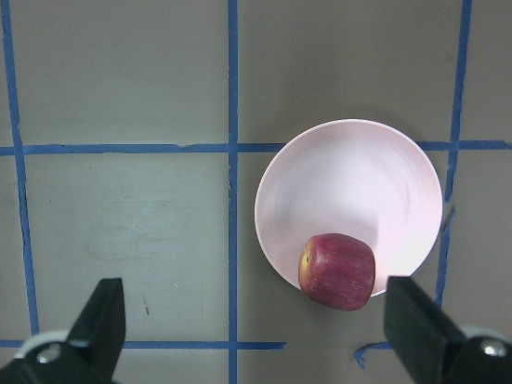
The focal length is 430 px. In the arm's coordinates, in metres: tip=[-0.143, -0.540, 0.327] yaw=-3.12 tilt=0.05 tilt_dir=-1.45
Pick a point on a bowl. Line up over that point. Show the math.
Bowl: at (354, 178)
Where the gripper would land: (241, 172)
Error right in the image ≈ 0.123 m
Error up in the image ≈ -0.008 m
Image right, in the arm's axes = (cos(yaw), sin(yaw)) = (cos(-3.12), sin(-3.12)) = (-1.000, -0.022)
Image up, in the arm's axes = (-sin(yaw), cos(yaw)) = (0.022, -1.000)
Move = error right × image right + error up × image up = 0.123 × (-1.000, -0.022) + (-0.008) × (0.022, -1.000) = (-0.123, 0.005) m
Goal = tip + move = (-0.143, -0.540) + (-0.123, 0.005) = (-0.266, -0.535) m
Length of the move = √((-0.123)² + 0.005²) = 0.123 m
Lined up already (within 0.02 m)? 0.123 ≥ 0.02, so no
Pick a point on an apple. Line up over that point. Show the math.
Apple: at (337, 263)
Where the gripper would land: (241, 172)
Error right in the image ≈ 0.091 m
Error up in the image ≈ -0.081 m
Image right, in the arm's axes = (cos(yaw), sin(yaw)) = (cos(-3.12), sin(-3.12)) = (-1.000, -0.022)
Image up, in the arm's axes = (-sin(yaw), cos(yaw)) = (0.022, -1.000)
Move = error right × image right + error up × image up = 0.091 × (-1.000, -0.022) + (-0.081) × (0.022, -1.000) = (-0.093, 0.079) m
Goal = tip + move = (-0.143, -0.540) + (-0.093, 0.079) = (-0.236, -0.461) m
Length of the move = √((-0.093)² + 0.079²) = 0.122 m
Lined up already (within 0.02 m)? 0.122 ≥ 0.02, so no
